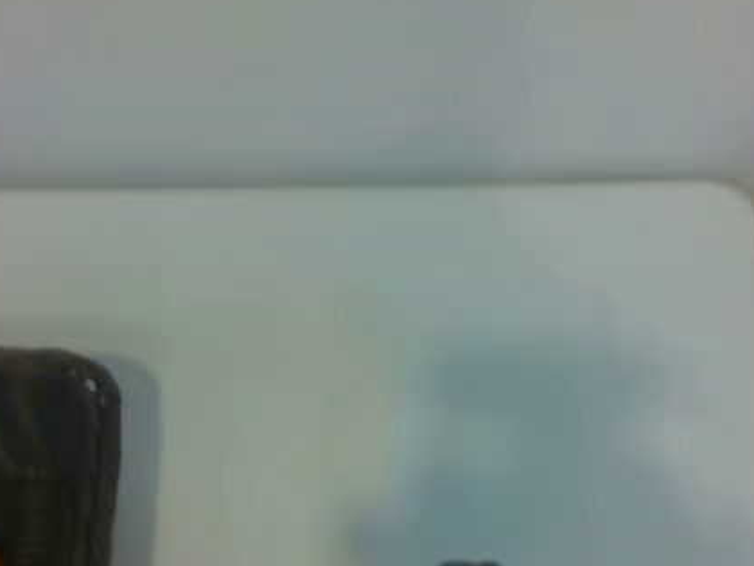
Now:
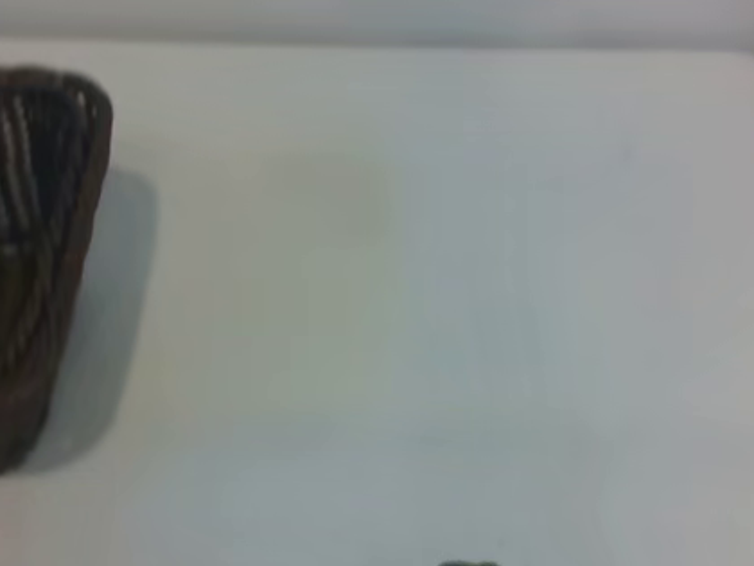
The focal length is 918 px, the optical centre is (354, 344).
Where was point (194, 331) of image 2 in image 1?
[211, 556]
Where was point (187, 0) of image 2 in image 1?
[177, 154]
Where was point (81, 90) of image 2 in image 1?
[91, 378]
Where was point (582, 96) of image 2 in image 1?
[576, 225]
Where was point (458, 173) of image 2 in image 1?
[454, 339]
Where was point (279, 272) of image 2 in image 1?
[286, 478]
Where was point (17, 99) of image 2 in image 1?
[28, 385]
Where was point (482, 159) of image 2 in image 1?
[476, 318]
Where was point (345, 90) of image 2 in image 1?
[340, 229]
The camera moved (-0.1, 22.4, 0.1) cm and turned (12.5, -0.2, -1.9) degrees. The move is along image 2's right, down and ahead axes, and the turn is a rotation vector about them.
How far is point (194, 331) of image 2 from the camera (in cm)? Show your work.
Match in image 1: (211, 556)
Lens distortion: small
With the camera's turn undone = (211, 556) rotated by (-12.5, 0.2, 1.9) degrees = (192, 776)
Disparity in y = 776 − 331 = 445 px
Pixels from centre = 776 − 344 = 432 px
Depth = (focal length × move down − pixels from centre × move ahead) ÷ disparity = (918 × 22.4 − 432 × 0.1) ÷ 445 = (20563.2 − 43.2) ÷ 445 = 20520 ÷ 445 = 46.1 cm
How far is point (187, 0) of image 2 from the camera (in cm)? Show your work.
Match in image 1: (177, 154)
Lens distortion: small
With the camera's turn undone = (177, 154) rotated by (-12.5, 0.2, 1.9) degrees = (187, 351)
Disparity in y = 351 − 0 = 351 px
Pixels from centre = 351 − 344 = 7 px
Depth = (focal length × move down − pixels from centre × move ahead) ÷ disparity = (918 × 22.4 − 7 × 0.1) ÷ 351 = (20563.2 − 0.7) ÷ 351 = 20562.5 ÷ 351 = 58.6 cm
